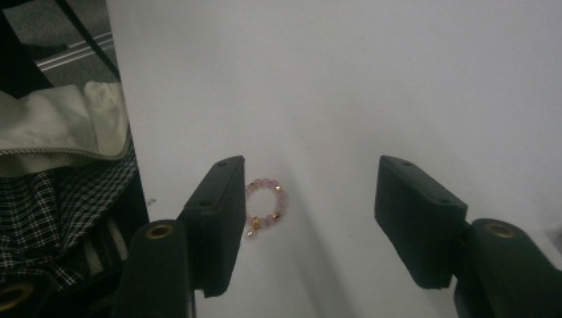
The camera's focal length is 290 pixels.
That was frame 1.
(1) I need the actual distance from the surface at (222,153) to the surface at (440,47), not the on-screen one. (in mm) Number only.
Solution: 161
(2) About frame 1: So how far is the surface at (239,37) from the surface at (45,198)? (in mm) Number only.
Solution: 166
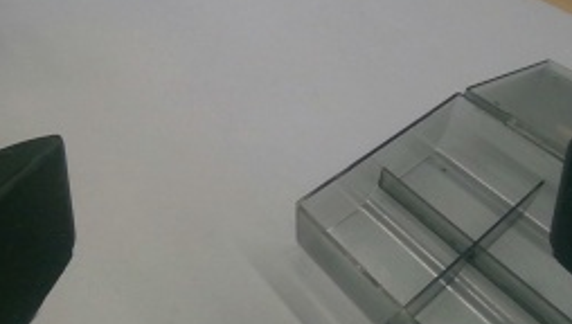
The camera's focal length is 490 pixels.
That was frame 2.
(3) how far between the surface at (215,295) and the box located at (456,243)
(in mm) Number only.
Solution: 125
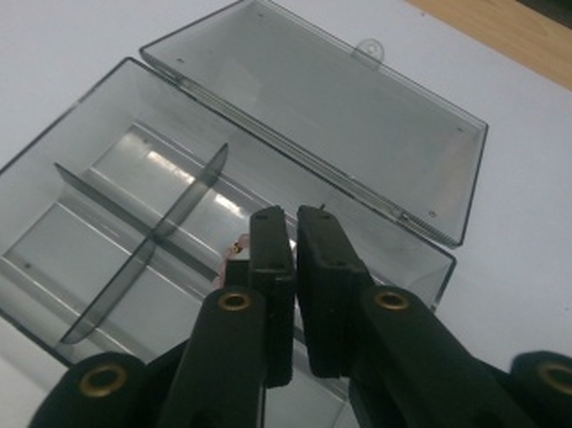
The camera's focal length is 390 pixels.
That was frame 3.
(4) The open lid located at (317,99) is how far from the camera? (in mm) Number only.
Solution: 249
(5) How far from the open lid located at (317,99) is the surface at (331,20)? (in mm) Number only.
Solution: 75
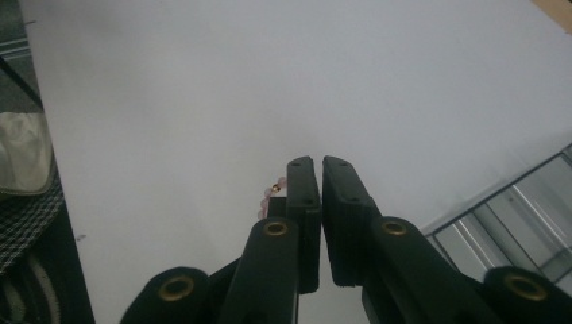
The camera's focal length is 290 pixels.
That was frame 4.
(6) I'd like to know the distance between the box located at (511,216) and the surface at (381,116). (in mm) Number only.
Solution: 123
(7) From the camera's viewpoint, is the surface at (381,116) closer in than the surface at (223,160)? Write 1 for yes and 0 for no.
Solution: 0
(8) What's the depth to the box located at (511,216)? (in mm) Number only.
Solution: 219
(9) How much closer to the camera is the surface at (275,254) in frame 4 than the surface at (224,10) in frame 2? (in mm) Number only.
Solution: 354
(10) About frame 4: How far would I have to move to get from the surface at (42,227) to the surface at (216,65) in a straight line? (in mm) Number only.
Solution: 182
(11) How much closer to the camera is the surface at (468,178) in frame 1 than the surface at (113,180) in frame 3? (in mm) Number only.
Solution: 45
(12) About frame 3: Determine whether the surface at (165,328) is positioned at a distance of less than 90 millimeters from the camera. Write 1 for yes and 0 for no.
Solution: 0
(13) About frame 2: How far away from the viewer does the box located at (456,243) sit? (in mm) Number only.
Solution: 260
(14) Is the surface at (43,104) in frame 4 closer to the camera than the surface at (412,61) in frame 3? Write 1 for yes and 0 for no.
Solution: 1
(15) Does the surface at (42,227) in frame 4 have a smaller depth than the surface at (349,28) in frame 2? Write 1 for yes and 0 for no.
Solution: 1
